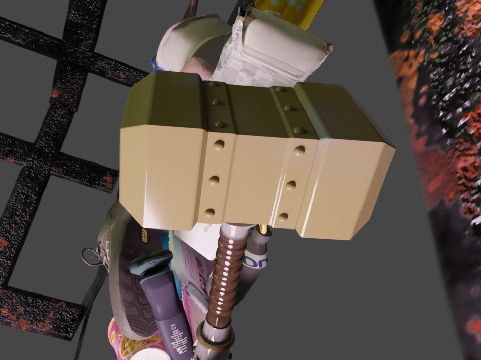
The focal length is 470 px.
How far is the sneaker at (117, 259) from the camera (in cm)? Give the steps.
Edges: (126, 211), (120, 331)
Real size across the view ≈ 18.1 cm
Size in the image = √((126 - 120)² + (331 - 211)²) = 120 px
Depth = focal length × real size / size in the image = 470 × 18.1 / 120 = 70.9 cm
